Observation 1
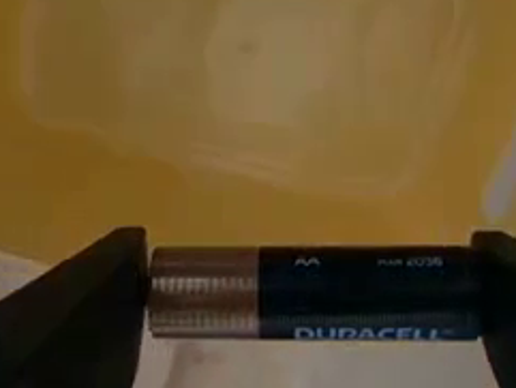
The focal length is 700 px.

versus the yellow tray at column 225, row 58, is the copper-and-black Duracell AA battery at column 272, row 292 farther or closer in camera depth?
closer
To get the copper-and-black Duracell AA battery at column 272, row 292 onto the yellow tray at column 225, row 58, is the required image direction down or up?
up
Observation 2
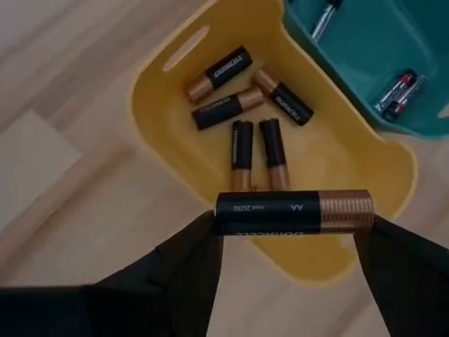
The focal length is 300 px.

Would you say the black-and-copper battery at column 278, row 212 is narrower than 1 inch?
yes
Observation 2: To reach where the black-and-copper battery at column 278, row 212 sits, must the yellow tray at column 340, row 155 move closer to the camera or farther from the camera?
closer
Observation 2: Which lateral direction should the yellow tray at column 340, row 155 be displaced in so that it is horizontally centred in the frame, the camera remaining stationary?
left
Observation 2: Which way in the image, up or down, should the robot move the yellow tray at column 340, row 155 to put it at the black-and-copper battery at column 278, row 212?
down
